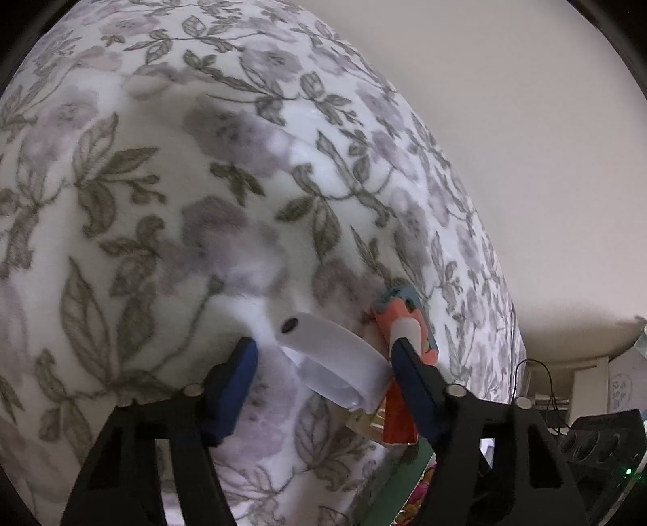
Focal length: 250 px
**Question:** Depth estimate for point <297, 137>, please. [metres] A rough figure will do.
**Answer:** Approximately 0.15 m

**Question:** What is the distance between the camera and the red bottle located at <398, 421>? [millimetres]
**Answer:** Approximately 109 mm

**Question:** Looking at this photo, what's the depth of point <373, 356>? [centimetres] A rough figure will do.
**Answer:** Approximately 11 cm

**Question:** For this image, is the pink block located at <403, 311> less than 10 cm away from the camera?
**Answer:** No

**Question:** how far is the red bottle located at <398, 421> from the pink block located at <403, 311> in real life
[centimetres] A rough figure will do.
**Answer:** Approximately 7 cm

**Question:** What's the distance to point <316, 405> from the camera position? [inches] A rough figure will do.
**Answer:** Approximately 5 in

